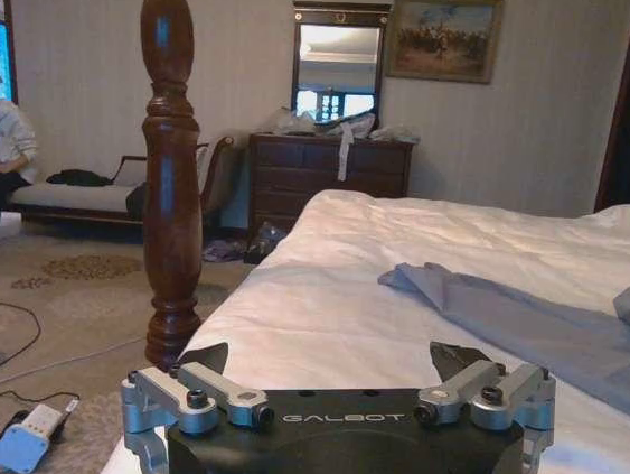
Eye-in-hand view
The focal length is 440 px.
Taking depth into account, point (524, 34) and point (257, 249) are 259 cm apart.
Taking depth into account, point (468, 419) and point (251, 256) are 304 cm apart.
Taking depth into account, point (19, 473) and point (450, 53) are 360 cm apart.
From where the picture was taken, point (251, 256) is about 313 cm away.
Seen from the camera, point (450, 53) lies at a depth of 346 cm.
